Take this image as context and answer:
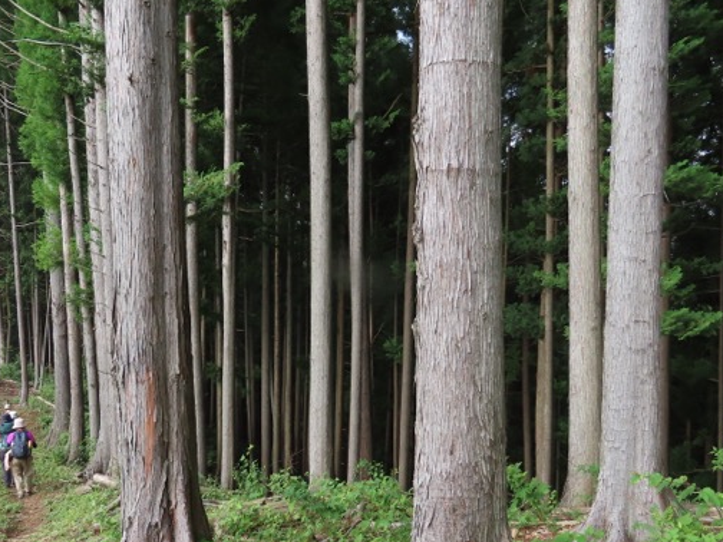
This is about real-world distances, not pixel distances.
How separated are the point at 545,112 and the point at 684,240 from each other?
6685 millimetres

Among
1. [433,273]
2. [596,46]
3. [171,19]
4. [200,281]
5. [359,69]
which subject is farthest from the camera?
[200,281]

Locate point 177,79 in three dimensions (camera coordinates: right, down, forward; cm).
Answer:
(-141, -144, 411)

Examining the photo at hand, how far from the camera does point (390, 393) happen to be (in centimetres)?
1731

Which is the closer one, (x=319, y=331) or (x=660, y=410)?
(x=660, y=410)

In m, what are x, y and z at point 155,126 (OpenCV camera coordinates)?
(-1.51, -1.04, 3.90)

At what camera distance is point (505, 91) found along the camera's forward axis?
43.2ft

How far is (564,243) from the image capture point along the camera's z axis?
10.4 metres

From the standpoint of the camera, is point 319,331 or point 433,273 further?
point 319,331

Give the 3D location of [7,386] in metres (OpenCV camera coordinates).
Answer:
(-15.71, 5.09, 21.83)

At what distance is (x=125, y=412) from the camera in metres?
3.62

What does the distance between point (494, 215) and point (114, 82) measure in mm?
3005

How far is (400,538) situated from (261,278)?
1216cm

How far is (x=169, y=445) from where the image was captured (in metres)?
3.60

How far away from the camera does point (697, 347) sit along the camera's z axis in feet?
48.5

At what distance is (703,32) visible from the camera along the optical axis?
363 inches

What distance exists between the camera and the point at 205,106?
39.0 ft

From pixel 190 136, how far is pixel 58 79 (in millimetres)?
3087

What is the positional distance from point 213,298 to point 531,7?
918cm

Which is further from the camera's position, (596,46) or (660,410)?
(596,46)

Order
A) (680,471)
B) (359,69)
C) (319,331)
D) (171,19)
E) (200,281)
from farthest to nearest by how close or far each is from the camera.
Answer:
(680,471) > (200,281) > (359,69) > (319,331) > (171,19)

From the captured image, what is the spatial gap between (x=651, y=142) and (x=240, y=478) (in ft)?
28.7
